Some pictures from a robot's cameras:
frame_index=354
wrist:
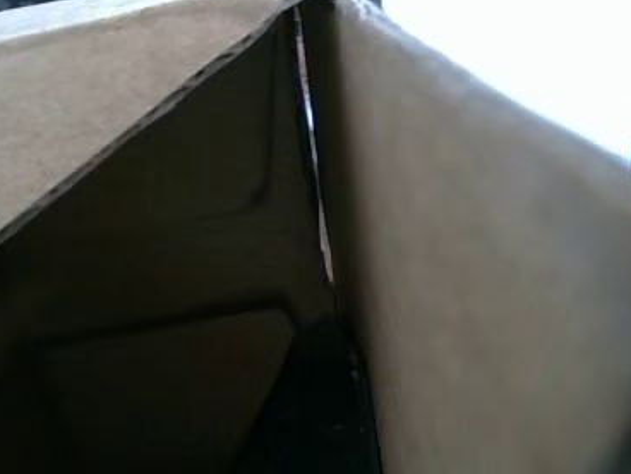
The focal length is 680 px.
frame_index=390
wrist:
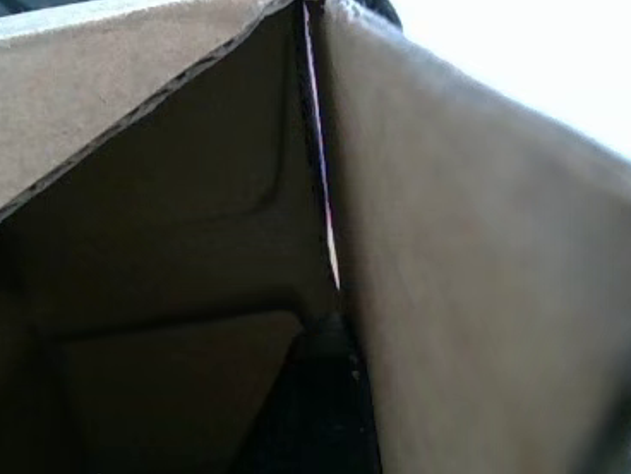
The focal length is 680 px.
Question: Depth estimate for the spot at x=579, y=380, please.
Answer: The depth is 4.8 centimetres.

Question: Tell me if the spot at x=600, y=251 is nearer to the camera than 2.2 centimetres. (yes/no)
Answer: no

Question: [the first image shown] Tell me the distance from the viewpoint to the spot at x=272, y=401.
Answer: Somewhere near 7.5 centimetres.

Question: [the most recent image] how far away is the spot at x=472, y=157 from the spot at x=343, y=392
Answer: It's about 2.8 centimetres.

